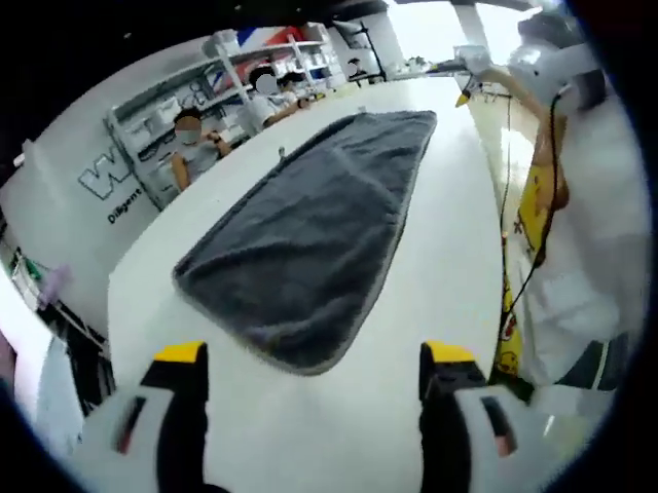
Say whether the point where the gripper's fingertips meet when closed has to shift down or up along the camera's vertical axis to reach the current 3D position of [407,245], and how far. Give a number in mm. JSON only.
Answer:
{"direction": "up", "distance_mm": 51}

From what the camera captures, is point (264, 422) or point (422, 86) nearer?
point (264, 422)

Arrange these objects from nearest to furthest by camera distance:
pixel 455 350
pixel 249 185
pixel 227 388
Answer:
pixel 455 350 < pixel 227 388 < pixel 249 185

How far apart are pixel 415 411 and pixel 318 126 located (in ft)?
2.73

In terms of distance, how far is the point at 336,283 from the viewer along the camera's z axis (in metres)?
0.20

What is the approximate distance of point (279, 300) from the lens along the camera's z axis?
0.696 ft

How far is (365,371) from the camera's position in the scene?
0.461 feet

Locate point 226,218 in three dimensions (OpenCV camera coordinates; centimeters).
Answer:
(-18.4, -5.5, 38.6)

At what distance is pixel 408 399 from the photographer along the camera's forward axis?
0.374 ft

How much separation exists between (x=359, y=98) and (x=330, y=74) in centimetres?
425.7

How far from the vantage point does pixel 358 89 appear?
141.6 cm

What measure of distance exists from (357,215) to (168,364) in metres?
0.24

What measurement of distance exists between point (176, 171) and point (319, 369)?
6.351ft

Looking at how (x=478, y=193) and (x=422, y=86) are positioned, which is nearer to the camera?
(x=478, y=193)

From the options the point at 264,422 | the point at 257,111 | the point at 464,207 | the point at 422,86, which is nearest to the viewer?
the point at 264,422

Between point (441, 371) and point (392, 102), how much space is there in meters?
0.95

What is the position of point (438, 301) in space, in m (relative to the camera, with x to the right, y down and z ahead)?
(0.096, 0.045, 0.157)

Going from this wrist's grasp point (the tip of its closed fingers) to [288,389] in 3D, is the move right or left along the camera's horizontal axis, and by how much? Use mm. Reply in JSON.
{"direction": "left", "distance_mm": 25}

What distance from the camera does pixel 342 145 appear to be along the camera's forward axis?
0.45 m

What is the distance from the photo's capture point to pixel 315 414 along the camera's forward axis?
0.13 m

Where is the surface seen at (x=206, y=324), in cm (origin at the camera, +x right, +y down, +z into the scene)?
(-14.4, 9.5, 22.8)

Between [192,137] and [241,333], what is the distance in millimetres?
1877

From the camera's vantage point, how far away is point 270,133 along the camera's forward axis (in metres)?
1.01

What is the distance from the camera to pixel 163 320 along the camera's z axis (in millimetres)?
260

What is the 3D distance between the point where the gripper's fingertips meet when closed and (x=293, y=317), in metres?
0.07

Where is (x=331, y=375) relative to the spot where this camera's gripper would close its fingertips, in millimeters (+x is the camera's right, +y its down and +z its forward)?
(9, 49, 22)

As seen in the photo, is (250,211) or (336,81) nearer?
(250,211)
